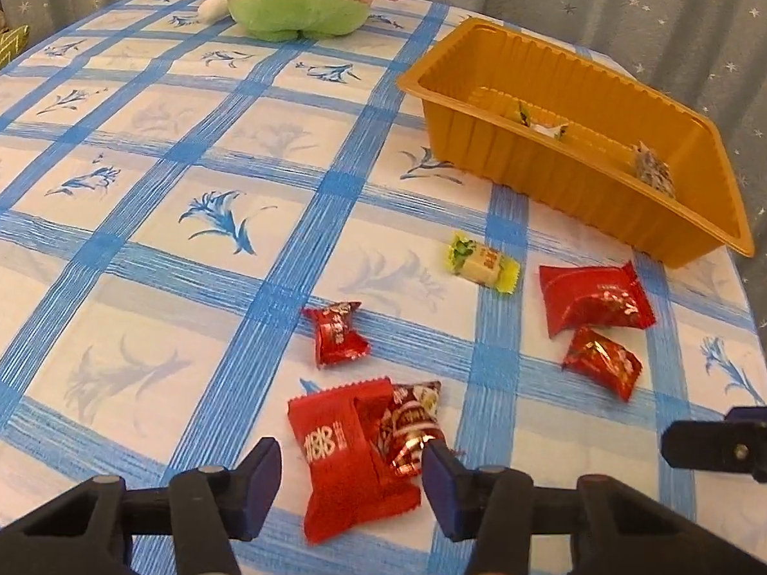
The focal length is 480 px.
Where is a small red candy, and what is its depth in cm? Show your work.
Pixel: (336, 333)
Opposite edges: (330, 304), (343, 363)
Apparent size = √((343 − 330)² + (363 − 304)²) = 60 px
Real size ≈ 2.9 cm
Depth = focal length × real size / apparent size = 480 × 2.9 / 60 = 23.2 cm
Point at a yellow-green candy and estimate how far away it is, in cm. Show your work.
Pixel: (482, 262)
Opposite edges: (447, 248), (517, 282)
Apparent size = √((517 − 447)² + (282 − 248)²) = 78 px
Real size ≈ 4.7 cm
Depth = focal length × real size / apparent size = 480 × 4.7 / 78 = 28.9 cm
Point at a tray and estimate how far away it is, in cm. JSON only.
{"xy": [495, 137], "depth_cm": 29.5}
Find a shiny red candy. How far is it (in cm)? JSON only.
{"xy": [410, 433], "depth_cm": 19.9}
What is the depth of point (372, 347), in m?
0.243
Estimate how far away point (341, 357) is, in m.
0.225
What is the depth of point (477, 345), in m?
0.250
